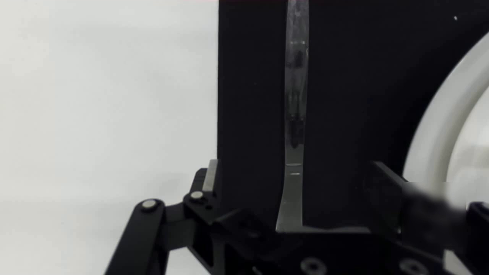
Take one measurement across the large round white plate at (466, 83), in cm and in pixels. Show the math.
Physical size ≈ 2.5 cm
Opposite edges: (431, 102), (466, 117)
Apparent size = √((466 - 431)² + (117 - 102)²) = 38 px
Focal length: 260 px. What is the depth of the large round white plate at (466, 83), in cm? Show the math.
Distance from the camera = focal length × physical size / apparent size = 260 × 2.5 / 38 = 17.1 cm
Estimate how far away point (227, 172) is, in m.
0.195
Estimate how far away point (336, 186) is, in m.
0.198
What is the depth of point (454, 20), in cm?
16.6
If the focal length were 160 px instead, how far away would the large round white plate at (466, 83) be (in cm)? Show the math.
Distance from the camera = focal length × physical size / apparent size = 160 × 2.5 / 38 = 10.5 cm
